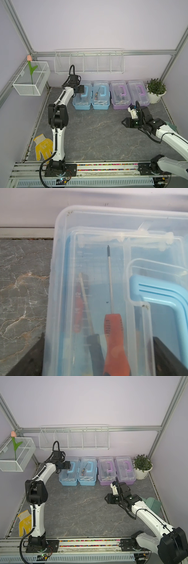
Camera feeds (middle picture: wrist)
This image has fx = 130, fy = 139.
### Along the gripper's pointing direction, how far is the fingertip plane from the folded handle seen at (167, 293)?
2.2 cm in the pointing direction.

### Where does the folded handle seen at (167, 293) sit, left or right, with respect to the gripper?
Should be right.

